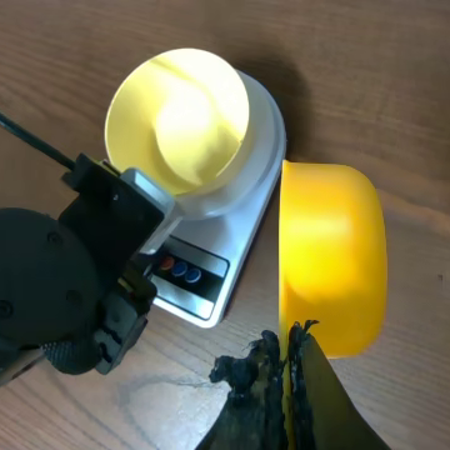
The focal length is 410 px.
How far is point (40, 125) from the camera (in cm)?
44.6
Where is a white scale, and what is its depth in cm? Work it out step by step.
Position in the image: (208, 244)
Endpoints: (178, 315), (271, 98)
Size in the image = √((271 - 178)² + (315 - 98)²) = 236 px
True size ≈ 20.3 cm
Distance from the camera = focal length · true size / size in the image = 410 · 20.3 / 236 = 35.3 cm
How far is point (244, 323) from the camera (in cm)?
35.1
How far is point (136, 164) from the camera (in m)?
0.33
